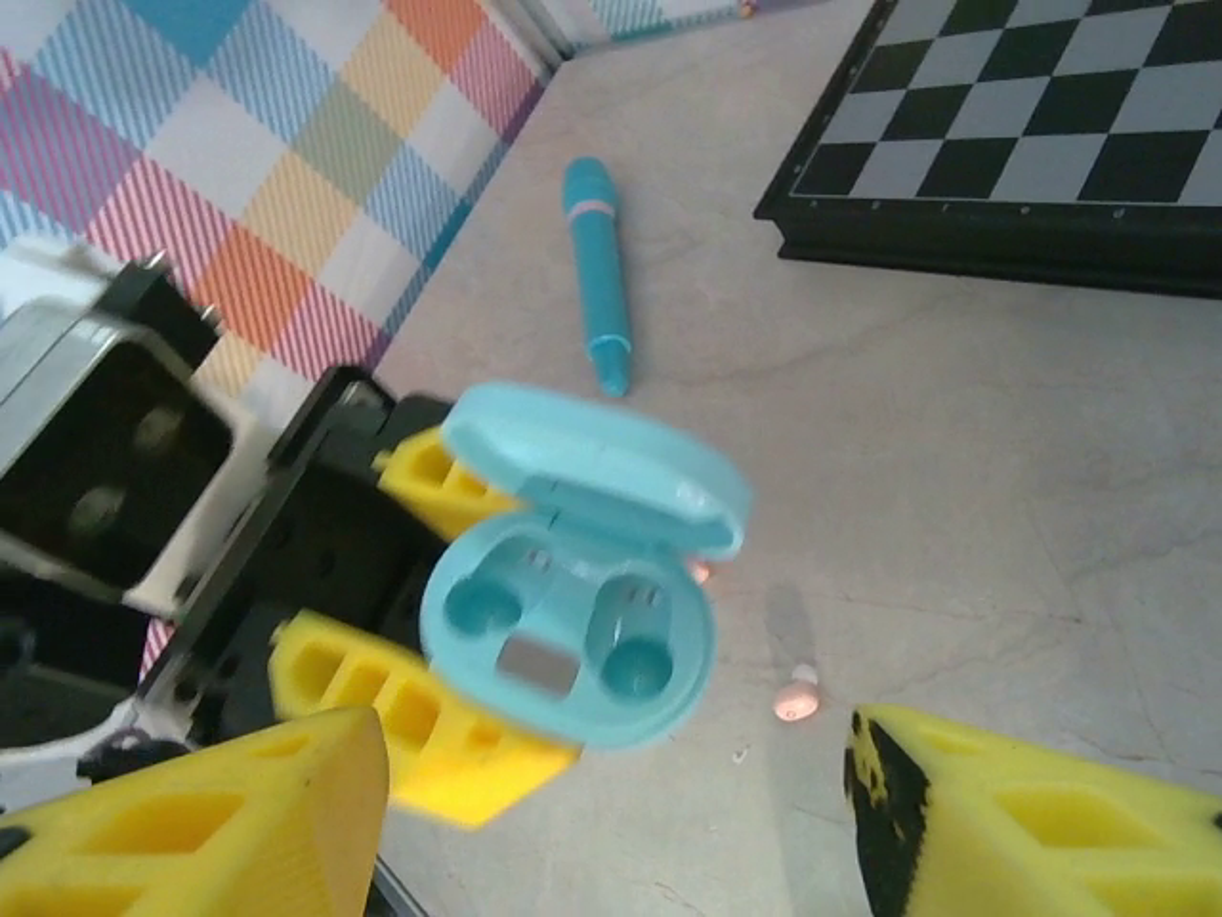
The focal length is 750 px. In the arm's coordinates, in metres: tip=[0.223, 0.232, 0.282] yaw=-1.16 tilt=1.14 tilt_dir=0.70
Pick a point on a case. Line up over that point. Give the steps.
Case: at (566, 616)
Where the gripper would land: (998, 894)
Error right in the picture ≈ -0.027 m
Error up in the picture ≈ 0.033 m
Picture right, in the arm's axes = (cos(yaw), sin(yaw)) = (cos(-1.16), sin(-1.16)) = (0.399, -0.917)
Picture up, in the arm's axes = (-sin(yaw), cos(yaw)) = (0.917, 0.399)
Move = error right × picture right + error up × picture up = -0.027 × (0.399, -0.917) + 0.033 × (0.917, 0.399) = (0.019, 0.038) m
Target = tip + move = (0.223, 0.232) + (0.019, 0.038) = (0.242, 0.270) m
Distance to move = √(0.019² + 0.038²) = 0.042 m
Lined up to begin with (within 0.02 m)? 0.042 ≥ 0.02, so no
